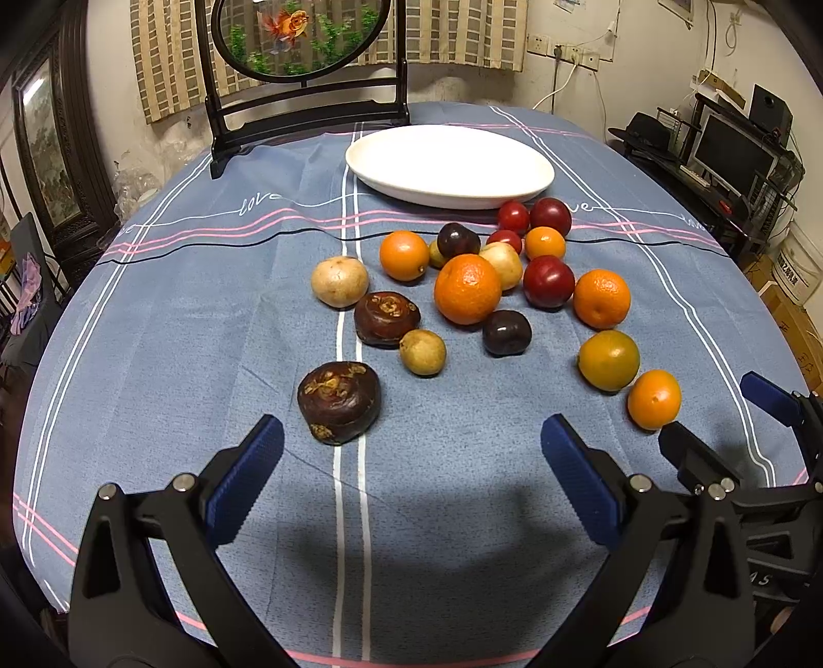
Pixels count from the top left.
Operator: Ignore everything else; how wide is the small orange fruit near (404, 251)? Reply in plain English.
Robot: About 4 cm.
Operator: Do you think the white plate or the small orange fruit near (404, 251) is closer to the camera? Reply in plain English.
Robot: Pretty sure it's the small orange fruit.
